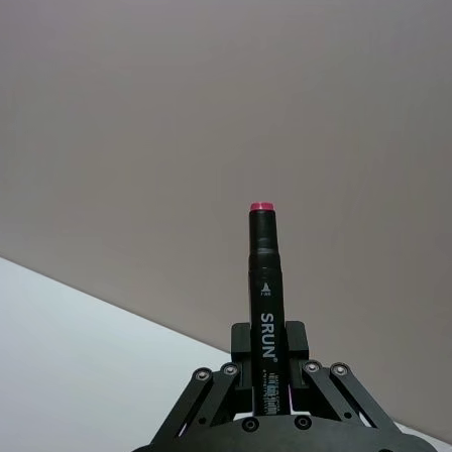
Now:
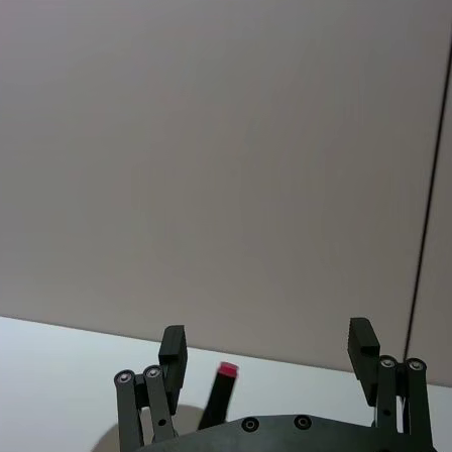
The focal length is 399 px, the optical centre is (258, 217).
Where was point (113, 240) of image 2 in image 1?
[206, 234]
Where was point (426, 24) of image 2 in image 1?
out of view
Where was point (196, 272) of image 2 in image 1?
[288, 285]
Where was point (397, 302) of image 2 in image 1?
out of view
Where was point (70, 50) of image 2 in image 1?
[200, 31]
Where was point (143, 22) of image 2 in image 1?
[283, 6]
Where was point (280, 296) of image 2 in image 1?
[382, 331]
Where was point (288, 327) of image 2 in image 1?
[383, 370]
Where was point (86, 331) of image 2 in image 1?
[160, 323]
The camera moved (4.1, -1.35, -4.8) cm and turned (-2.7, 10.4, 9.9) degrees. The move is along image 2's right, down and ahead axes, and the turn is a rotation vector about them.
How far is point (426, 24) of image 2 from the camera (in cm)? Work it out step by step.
In image 1: out of view, so can't triangulate
Depth: about 36.6 cm
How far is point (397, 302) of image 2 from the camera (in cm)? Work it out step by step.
In image 1: out of view, so can't triangulate
Depth: about 43.9 cm
